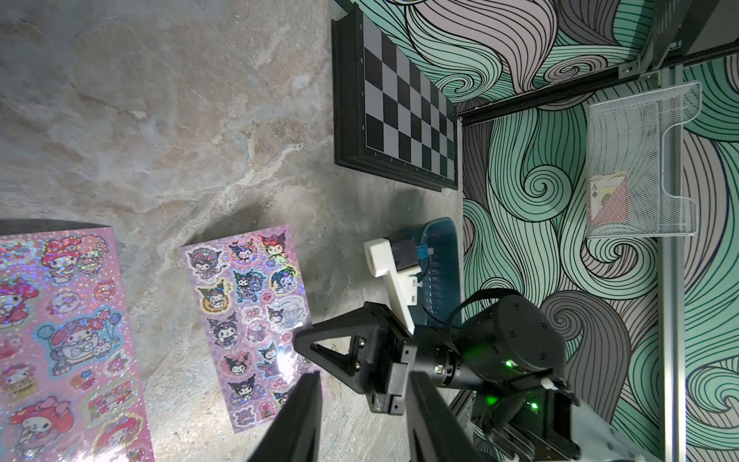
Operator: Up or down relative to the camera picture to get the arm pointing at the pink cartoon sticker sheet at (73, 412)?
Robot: down
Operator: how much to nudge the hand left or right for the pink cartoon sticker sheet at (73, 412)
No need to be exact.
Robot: 19 centimetres to the left
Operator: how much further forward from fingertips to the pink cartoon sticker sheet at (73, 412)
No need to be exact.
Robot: 4 centimetres
